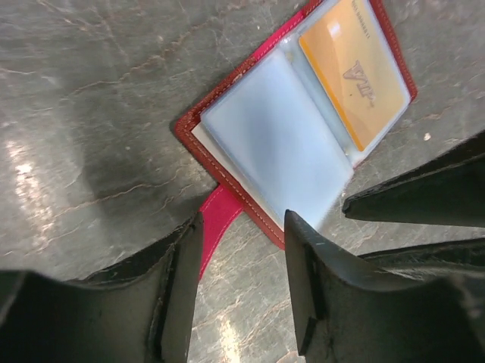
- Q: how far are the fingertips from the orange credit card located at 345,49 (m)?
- About 0.122 m
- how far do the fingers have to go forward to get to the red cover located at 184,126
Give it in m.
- About 0.038 m
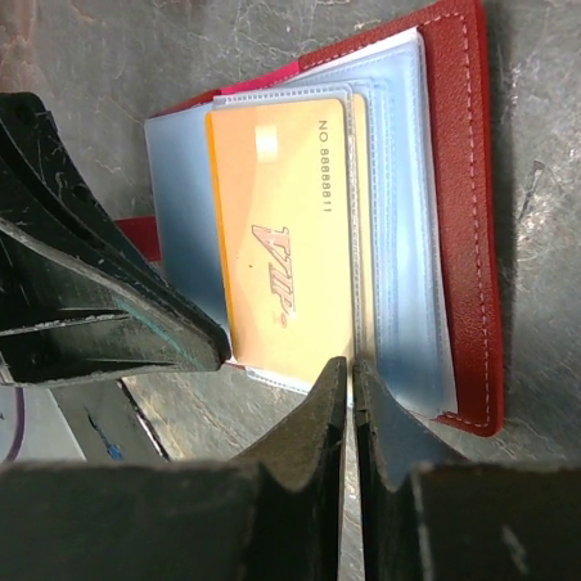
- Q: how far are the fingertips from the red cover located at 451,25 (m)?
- About 0.092 m
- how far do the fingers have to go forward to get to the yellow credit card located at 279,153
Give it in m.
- About 0.047 m
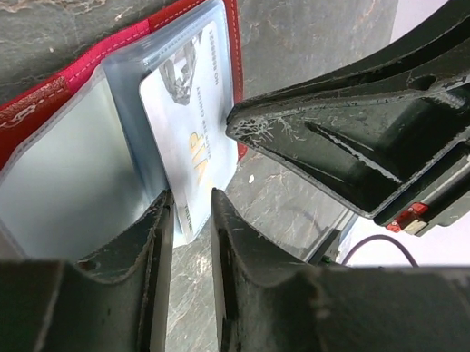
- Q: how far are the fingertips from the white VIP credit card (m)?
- About 0.039 m
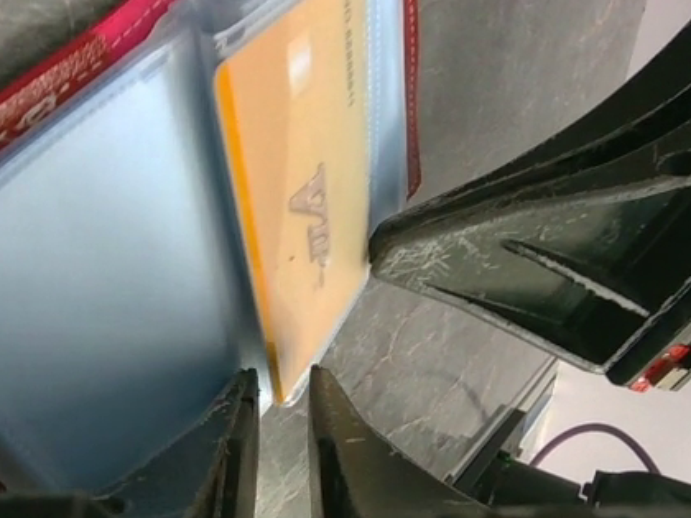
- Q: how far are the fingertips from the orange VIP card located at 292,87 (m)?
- About 0.067 m
